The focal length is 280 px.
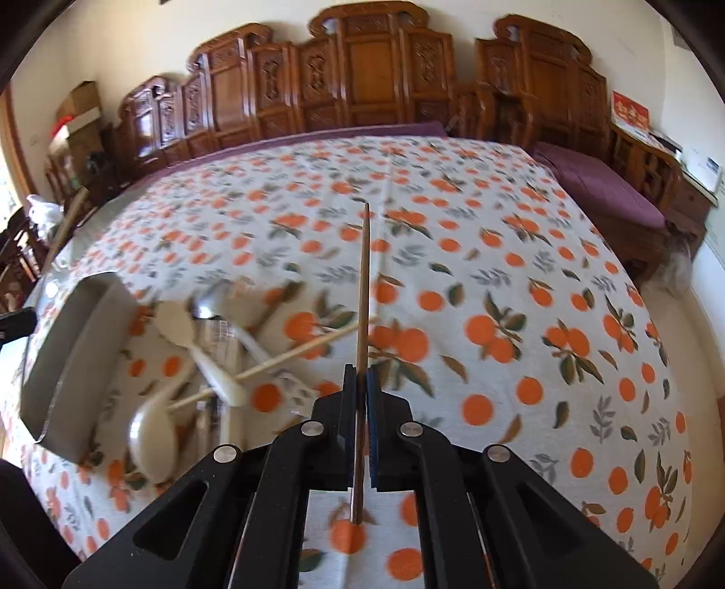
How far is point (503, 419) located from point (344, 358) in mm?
116

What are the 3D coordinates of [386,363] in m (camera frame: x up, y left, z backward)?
(-0.039, -0.017, -0.186)

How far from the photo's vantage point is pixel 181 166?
3.672ft

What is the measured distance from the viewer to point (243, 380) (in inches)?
7.07

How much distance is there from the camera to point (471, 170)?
1.273ft

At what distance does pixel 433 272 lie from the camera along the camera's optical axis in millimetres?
239

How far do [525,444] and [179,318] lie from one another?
29.3 centimetres

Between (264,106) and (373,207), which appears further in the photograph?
(264,106)

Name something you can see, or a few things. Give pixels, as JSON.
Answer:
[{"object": "tray", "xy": [72, 358]}, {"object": "purple cushioned bench", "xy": [602, 190]}, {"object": "dark brown chopstick", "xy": [364, 290]}]

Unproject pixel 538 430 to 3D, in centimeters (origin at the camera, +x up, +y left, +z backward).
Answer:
(-8.0, -11.4, -13.9)

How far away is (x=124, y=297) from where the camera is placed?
0.220 meters

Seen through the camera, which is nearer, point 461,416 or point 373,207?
point 461,416

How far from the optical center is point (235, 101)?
1002 mm

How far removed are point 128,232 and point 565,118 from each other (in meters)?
1.621

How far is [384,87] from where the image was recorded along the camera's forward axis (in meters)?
0.915

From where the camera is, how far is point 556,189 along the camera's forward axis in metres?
0.349

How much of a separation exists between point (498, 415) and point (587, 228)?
307 millimetres

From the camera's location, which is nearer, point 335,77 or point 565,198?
point 565,198
